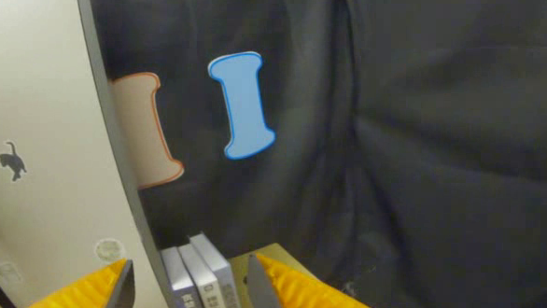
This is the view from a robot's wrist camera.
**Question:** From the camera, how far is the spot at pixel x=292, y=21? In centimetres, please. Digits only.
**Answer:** 82.9

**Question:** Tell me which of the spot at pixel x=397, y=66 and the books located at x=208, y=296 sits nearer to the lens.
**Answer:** books located at x=208, y=296

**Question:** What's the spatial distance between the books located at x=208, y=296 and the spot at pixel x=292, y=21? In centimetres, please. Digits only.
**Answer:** 83.7

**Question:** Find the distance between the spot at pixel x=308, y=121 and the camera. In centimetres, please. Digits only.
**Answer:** 88.9

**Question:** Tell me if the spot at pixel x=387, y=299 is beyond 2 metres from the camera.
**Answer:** no

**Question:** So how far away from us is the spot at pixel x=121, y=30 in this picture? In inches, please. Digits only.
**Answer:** 23.1

